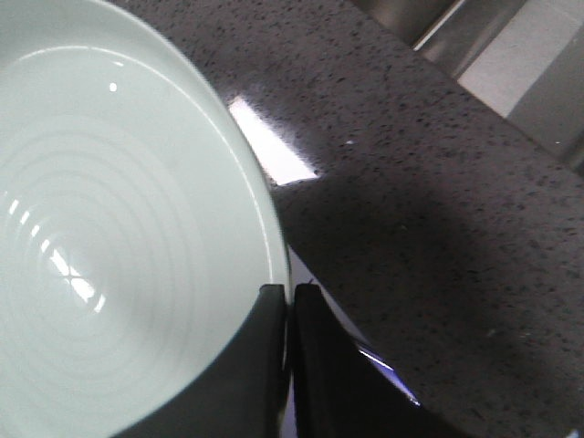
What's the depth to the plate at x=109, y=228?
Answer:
approx. 147 mm
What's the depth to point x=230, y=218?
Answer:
approx. 133 mm
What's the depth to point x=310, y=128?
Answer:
approx. 244 mm
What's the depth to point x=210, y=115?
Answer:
approx. 133 mm
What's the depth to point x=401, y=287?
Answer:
approx. 206 mm
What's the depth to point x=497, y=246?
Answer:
approx. 194 mm
